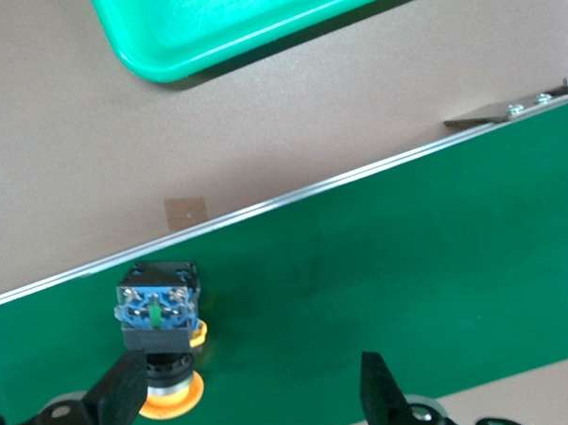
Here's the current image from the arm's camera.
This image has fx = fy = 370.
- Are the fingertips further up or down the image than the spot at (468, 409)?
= up
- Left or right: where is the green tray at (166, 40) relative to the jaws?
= left
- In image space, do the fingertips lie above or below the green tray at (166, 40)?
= below
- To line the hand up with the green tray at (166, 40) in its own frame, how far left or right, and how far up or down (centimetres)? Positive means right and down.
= (-6.1, -17.0)
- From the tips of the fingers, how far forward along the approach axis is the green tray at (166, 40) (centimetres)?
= 8.7
